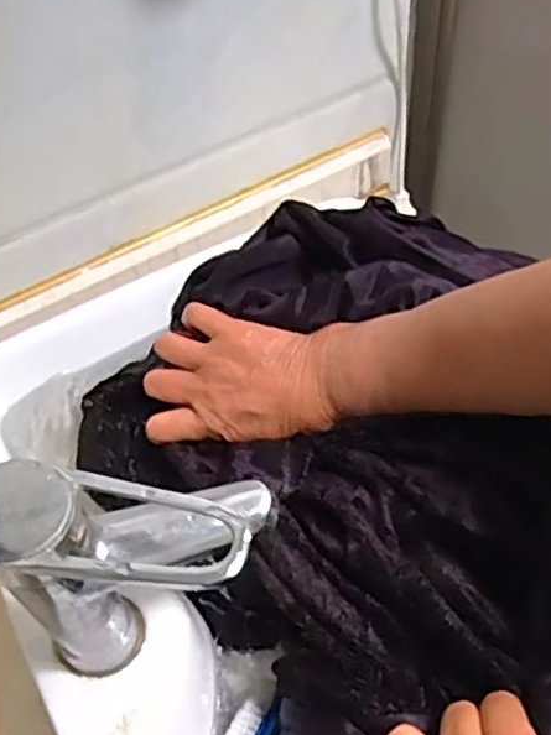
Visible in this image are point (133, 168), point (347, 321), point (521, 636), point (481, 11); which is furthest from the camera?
point (481, 11)

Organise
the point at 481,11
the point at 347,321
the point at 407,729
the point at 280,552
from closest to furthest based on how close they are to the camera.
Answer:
the point at 407,729
the point at 280,552
the point at 347,321
the point at 481,11

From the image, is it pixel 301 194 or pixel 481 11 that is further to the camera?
pixel 481 11

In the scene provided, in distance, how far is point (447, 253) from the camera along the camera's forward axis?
0.53 meters

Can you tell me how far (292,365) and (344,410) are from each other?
4.7cm

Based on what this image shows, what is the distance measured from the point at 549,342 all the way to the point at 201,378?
0.797ft

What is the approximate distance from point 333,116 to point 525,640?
0.52 meters

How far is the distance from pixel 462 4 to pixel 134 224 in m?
0.47

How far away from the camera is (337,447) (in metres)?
0.49

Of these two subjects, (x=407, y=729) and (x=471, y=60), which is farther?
(x=471, y=60)

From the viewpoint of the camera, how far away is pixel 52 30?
539 mm

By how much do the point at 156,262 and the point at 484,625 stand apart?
1.465ft

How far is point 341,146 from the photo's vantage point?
2.485ft

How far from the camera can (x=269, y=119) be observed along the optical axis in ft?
2.29

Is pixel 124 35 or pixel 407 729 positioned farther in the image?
pixel 124 35

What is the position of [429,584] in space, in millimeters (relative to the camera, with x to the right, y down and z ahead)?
(85, 120, 408)

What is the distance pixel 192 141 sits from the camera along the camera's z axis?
2.195ft

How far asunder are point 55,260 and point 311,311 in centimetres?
27.2

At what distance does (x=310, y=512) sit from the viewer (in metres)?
0.46

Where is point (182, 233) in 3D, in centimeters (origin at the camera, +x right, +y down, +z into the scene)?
(-8.3, -12.2, 71.9)

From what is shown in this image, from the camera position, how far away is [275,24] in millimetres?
642

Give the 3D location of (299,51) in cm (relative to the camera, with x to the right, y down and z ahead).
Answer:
(2.2, -26.7, 66.9)

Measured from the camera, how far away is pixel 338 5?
25.97 inches
